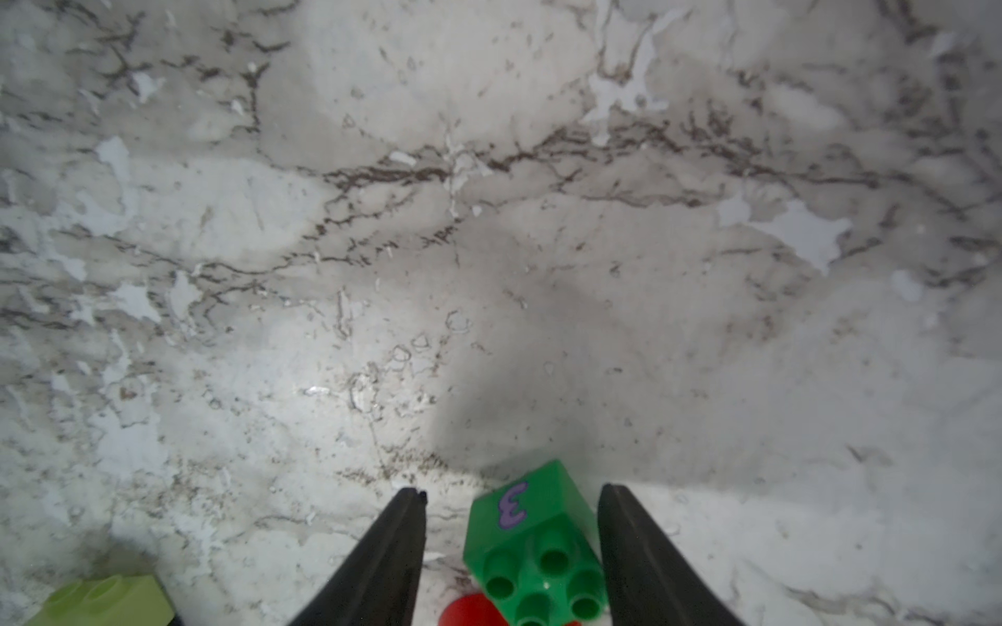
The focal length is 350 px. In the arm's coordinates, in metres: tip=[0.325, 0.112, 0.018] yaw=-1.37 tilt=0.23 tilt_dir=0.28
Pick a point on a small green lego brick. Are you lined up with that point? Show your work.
Small green lego brick: at (533, 536)
Spot straight below the gripper: (505, 511)
Offset right in the picture ≈ 0.007 m
Offset up in the picture ≈ 0.003 m
Picture right, in the arm's axes = (cos(yaw), sin(yaw)) = (cos(-1.37), sin(-1.37)) = (0.199, -0.980)
Picture up, in the arm's axes = (-sin(yaw), cos(yaw)) = (0.980, 0.199)
Move = offset right * picture right + offset up * picture up = 0.007 * (0.199, -0.980) + 0.003 * (0.980, 0.199) = (0.004, -0.006) m
New position = tip + move = (0.325, 0.112) + (0.004, -0.006) = (0.329, 0.106) m
Distance to move = sqrt(0.004^2 + (-0.006)^2) = 0.007 m
Lined up (within 0.02 m)? 0.007 < 0.02, so yes
